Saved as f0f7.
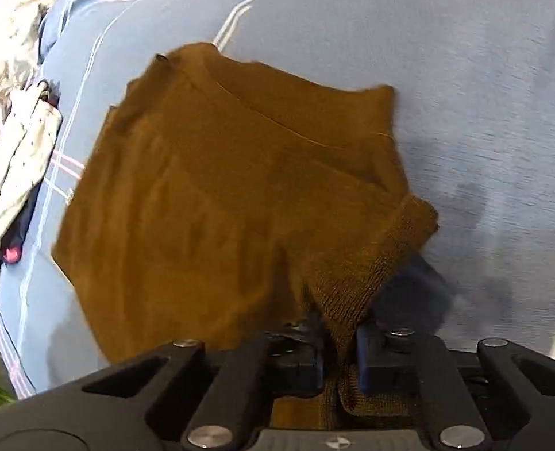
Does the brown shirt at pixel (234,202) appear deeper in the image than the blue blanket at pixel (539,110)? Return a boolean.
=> true
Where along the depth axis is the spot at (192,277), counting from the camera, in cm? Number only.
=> 23.8
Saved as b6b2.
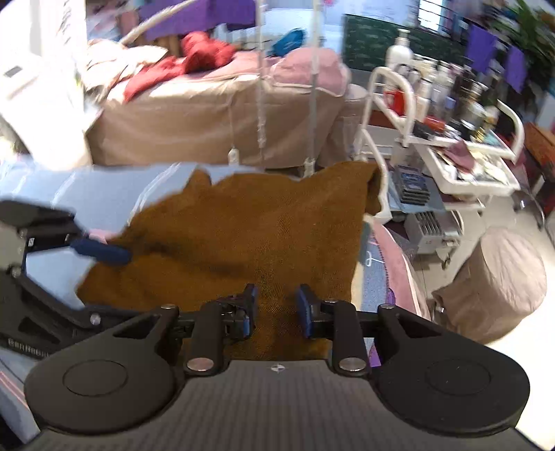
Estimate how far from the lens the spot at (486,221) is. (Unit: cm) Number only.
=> 116.2
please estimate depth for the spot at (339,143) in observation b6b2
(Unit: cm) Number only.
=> 124.8
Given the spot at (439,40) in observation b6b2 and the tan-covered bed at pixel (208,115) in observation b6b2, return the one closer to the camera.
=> tan-covered bed at pixel (208,115) in observation b6b2
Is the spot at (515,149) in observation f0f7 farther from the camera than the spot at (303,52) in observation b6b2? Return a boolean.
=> false
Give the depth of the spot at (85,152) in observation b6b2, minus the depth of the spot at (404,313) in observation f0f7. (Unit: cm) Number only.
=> 85.1
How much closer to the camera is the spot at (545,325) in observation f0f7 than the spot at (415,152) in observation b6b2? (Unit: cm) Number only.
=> 69.1
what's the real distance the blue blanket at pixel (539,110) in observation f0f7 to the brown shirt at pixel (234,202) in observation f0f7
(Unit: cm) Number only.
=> 16.9
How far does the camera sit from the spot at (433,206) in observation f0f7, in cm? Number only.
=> 19.2
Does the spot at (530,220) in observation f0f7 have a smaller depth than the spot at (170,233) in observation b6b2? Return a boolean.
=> true
